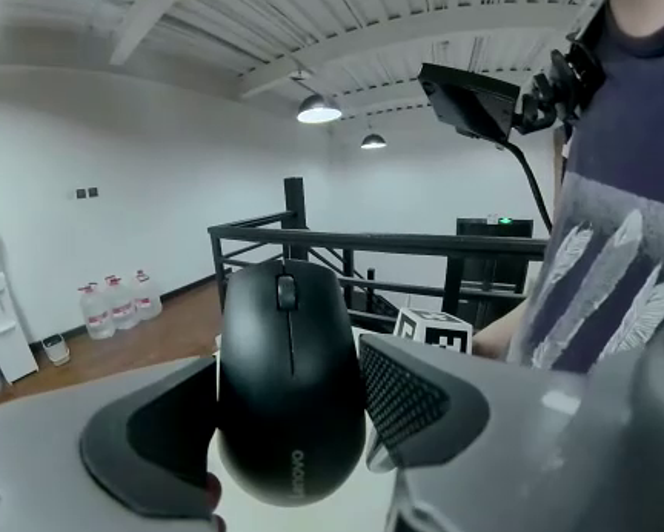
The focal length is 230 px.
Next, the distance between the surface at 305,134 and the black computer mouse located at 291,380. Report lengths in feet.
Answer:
approximately 16.6 ft
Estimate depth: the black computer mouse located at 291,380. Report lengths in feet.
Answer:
approximately 0.3 ft
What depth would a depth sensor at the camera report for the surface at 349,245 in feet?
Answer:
approximately 3.5 ft
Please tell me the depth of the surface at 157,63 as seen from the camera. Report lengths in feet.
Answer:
approximately 5.1 ft
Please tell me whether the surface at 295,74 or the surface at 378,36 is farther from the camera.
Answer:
the surface at 295,74
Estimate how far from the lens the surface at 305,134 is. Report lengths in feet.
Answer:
approximately 14.1 ft
